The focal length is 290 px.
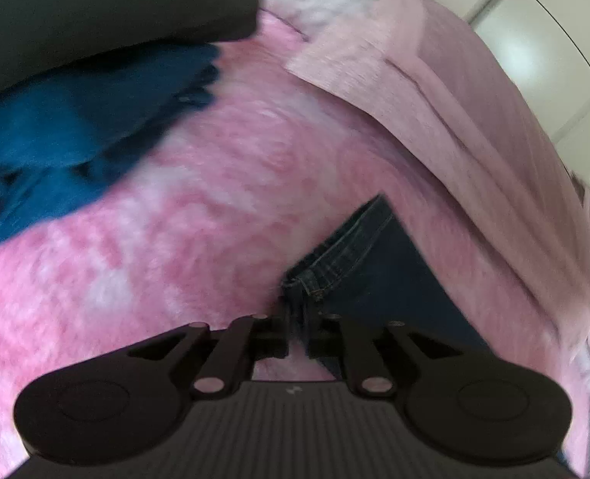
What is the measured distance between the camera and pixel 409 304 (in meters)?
0.204

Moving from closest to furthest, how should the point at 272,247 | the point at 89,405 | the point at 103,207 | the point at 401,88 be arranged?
the point at 89,405 < the point at 103,207 < the point at 272,247 < the point at 401,88

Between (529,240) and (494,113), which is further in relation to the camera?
(529,240)

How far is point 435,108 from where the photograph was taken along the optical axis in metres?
0.254

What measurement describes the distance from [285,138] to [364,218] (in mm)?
95

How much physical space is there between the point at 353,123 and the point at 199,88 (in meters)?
0.189

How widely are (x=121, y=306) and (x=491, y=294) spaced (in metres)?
0.374

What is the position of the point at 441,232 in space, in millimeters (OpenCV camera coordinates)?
(165, -8, 293)

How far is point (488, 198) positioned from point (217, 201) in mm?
314

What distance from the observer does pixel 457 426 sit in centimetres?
4.4

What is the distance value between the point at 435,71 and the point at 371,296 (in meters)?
0.236

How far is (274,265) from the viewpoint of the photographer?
0.172 metres

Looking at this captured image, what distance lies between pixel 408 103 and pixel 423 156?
0.208 ft

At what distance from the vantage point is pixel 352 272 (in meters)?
0.193

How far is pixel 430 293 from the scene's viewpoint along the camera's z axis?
0.222m

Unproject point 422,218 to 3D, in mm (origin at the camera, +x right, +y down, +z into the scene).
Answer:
(136, -22, 285)

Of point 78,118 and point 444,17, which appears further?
point 444,17

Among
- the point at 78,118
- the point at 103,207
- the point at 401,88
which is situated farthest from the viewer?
the point at 401,88

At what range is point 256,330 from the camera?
0.338 feet

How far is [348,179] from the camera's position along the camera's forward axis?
25.1 centimetres

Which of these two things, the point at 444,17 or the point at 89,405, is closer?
the point at 89,405

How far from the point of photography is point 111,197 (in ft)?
0.448

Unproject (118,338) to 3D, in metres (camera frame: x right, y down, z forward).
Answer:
(-0.081, 0.046, 0.108)
